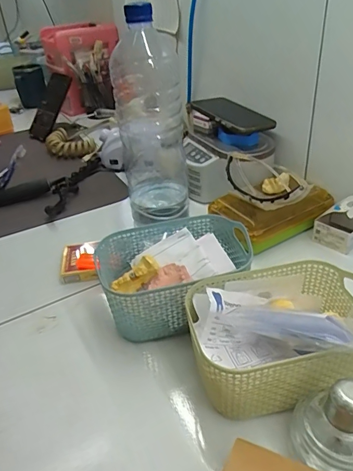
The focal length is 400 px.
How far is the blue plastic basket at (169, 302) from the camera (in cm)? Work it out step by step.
Endpoints: (103, 292), (253, 253)
Physical size ≈ 18.5 cm
Size in the image = √((253 - 103)² + (292 - 253)²) = 155 px
Depth = focal length × physical size / size in the image = 400 × 18.5 / 155 = 47.7 cm
